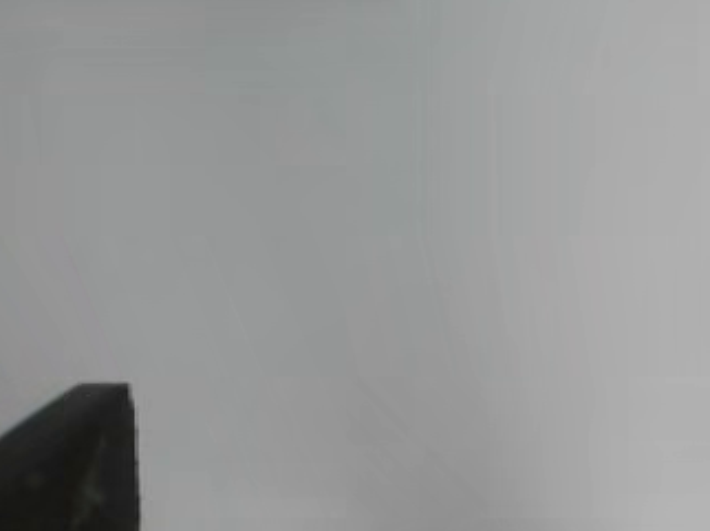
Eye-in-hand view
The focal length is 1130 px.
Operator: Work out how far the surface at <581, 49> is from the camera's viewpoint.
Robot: 9.7 in
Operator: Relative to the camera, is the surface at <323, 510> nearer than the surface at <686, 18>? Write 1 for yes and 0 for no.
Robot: 0
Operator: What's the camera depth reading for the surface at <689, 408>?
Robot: 11.2 in
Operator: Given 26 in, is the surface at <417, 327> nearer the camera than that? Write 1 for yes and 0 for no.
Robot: 1
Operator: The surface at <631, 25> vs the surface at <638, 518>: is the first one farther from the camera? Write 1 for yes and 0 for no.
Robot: 0
